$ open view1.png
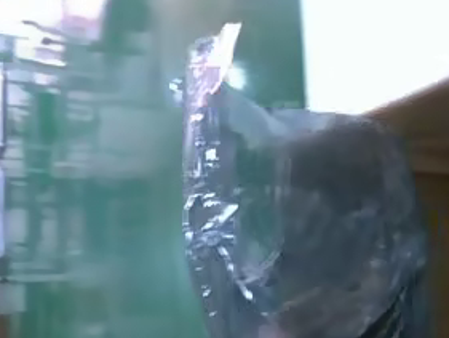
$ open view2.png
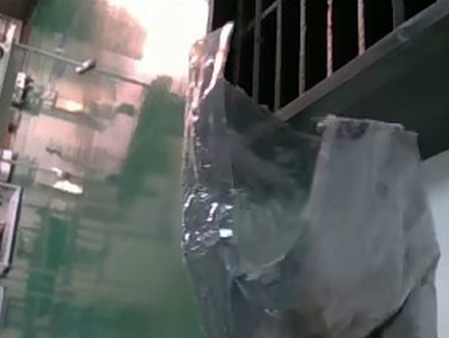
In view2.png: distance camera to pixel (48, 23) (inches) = 279.6
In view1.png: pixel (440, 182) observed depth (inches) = 14.2
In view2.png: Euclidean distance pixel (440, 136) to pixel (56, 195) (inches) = 203.3
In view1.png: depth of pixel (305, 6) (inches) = 22.9
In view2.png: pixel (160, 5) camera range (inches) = 155.0
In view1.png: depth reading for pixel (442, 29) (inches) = 17.2
